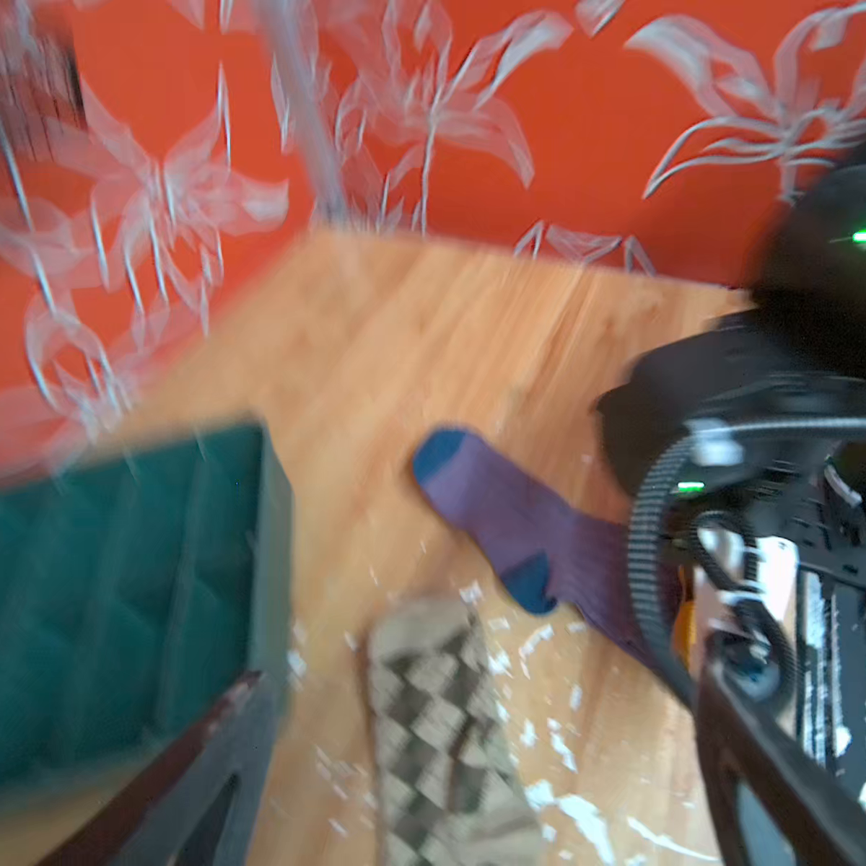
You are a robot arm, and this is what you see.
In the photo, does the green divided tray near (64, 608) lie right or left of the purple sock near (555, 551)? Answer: left
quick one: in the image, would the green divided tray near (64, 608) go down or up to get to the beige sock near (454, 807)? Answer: down
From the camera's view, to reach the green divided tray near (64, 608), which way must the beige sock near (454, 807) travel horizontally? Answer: left
